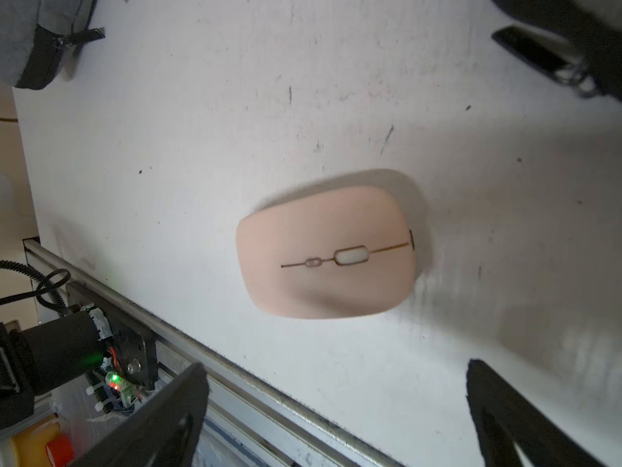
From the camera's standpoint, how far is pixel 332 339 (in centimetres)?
15.7

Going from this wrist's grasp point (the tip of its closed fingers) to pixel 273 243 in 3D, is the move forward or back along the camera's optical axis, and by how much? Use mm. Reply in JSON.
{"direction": "forward", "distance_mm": 52}

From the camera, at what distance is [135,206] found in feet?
0.830

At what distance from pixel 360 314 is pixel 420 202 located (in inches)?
2.26

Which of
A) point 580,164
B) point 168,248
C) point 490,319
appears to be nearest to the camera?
point 580,164

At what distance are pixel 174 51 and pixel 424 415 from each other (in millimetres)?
265

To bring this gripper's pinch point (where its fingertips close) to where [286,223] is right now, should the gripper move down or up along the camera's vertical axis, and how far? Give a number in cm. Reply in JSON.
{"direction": "up", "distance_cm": 5.5}

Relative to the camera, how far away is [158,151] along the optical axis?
0.219 meters

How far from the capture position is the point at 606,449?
9.5 cm

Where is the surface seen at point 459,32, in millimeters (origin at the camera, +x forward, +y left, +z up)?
(99, -59, 74)

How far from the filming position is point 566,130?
86mm

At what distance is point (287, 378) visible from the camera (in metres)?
0.183

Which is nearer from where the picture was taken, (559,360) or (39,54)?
(559,360)

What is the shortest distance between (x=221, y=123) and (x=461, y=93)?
0.141m

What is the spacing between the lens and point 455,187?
0.108 metres

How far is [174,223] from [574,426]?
0.263 metres

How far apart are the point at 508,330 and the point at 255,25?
0.632 feet

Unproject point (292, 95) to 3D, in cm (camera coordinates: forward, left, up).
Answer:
(14.3, 0.9, 7.0)

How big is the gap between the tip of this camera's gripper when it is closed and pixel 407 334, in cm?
5.6

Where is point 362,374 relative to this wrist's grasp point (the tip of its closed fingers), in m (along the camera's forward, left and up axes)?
(0.054, -0.023, -0.026)

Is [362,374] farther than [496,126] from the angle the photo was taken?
Yes

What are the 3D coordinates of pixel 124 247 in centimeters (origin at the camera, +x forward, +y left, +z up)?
(27.8, 18.8, -1.3)

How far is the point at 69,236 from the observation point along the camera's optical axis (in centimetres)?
35.4

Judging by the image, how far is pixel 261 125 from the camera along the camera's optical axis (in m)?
0.158

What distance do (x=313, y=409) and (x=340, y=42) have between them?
201mm

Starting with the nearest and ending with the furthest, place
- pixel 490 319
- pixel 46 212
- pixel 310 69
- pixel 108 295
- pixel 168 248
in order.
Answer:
1. pixel 490 319
2. pixel 310 69
3. pixel 168 248
4. pixel 108 295
5. pixel 46 212

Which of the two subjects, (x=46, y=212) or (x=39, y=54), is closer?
(x=39, y=54)
